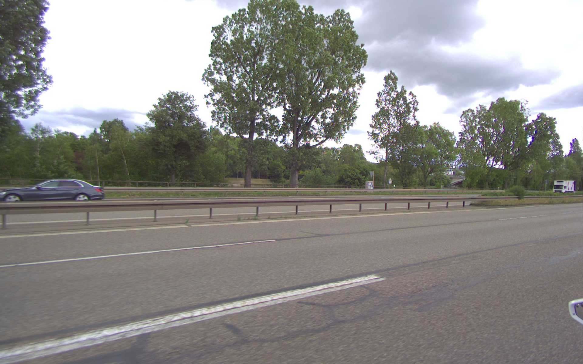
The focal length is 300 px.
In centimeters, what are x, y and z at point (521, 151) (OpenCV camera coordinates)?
(5822, -807, 7640)

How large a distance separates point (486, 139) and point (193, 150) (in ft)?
222

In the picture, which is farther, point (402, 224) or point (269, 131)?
point (269, 131)

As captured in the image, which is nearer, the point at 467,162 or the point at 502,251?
the point at 502,251

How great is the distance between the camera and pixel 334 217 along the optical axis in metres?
12.2

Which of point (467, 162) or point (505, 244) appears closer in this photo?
point (505, 244)

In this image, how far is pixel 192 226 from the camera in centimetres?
927

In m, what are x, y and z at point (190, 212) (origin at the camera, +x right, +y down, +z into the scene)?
(-4.37, 1.14, 12.69)

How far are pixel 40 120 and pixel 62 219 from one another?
94.7 ft

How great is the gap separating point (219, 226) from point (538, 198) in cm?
2923

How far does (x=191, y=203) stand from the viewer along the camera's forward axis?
11032mm

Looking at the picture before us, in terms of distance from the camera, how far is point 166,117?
30.5 metres

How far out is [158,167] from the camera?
3865 centimetres

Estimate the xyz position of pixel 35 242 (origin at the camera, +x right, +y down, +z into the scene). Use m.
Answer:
(-5.64, 1.23, 6.54)

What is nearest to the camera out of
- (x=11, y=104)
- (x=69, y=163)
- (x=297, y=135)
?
(x=11, y=104)

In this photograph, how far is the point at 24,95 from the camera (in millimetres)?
24460

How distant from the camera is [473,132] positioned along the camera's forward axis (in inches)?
2641

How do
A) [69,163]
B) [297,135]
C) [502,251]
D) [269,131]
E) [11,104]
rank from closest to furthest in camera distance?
[502,251]
[11,104]
[69,163]
[297,135]
[269,131]

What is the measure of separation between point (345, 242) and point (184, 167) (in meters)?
33.7

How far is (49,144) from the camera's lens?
101 ft

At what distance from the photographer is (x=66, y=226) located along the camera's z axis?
866cm

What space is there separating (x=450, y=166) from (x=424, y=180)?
8340 millimetres

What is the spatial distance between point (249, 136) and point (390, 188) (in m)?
20.4
